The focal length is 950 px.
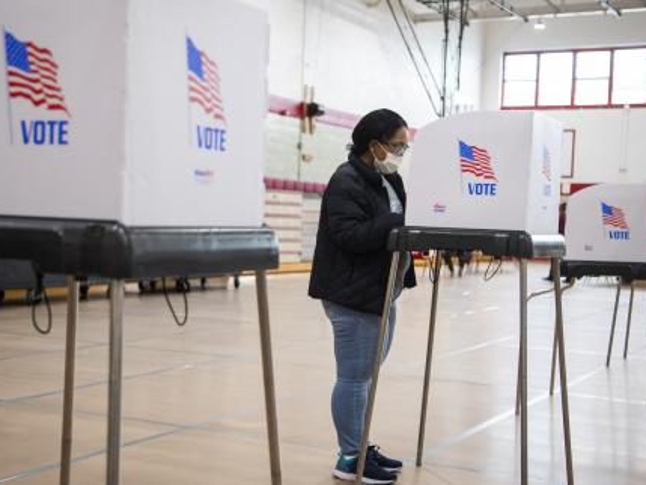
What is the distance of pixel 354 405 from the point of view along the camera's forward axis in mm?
3671

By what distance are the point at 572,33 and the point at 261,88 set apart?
2626 centimetres

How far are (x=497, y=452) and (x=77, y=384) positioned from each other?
2644 mm

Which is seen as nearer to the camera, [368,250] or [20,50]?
[20,50]

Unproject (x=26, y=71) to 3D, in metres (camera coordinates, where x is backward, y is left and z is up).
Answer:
(-2.11, 0.67, 0.39)

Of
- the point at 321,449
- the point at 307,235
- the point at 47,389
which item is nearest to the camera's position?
the point at 321,449

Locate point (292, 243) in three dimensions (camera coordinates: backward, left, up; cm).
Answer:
(-1867, 59, -1)

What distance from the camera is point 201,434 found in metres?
4.55

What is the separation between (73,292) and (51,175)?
86 cm

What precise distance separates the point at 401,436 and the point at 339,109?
658 inches

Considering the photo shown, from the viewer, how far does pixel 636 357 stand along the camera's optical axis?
26.2 feet

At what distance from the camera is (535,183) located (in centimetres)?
349

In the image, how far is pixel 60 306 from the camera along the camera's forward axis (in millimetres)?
10715

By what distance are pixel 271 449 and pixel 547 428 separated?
8.95 ft

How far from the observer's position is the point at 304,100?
1955 centimetres

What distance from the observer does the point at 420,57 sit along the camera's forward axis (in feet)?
82.0

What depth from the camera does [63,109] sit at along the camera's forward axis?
204cm

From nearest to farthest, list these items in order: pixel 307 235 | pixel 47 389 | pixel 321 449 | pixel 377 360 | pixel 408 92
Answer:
pixel 377 360 → pixel 321 449 → pixel 47 389 → pixel 307 235 → pixel 408 92

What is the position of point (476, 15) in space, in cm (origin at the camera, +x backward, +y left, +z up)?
(-2585, -415, 613)

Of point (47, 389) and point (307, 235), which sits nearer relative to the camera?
point (47, 389)

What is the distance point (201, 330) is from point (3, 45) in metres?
6.78

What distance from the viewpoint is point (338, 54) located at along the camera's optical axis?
20871 mm

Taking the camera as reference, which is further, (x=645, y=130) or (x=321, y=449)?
(x=645, y=130)
